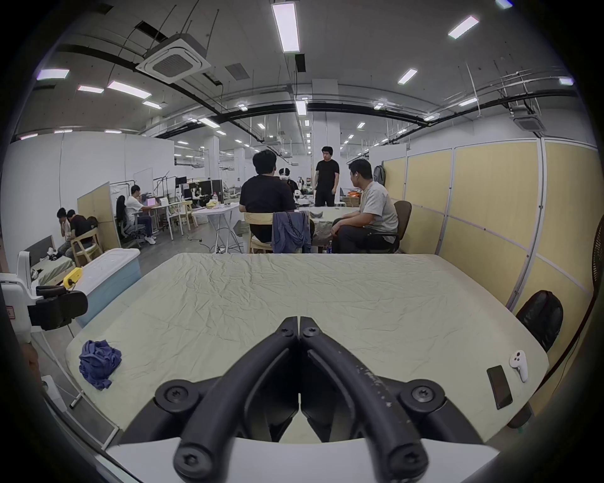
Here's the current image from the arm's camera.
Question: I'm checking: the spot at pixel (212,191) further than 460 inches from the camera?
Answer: no

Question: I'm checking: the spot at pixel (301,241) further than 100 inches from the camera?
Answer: no

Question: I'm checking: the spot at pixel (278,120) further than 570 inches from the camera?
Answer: no

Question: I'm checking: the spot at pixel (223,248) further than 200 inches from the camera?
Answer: no

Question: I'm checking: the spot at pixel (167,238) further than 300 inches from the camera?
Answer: no

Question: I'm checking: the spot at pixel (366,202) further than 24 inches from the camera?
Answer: yes

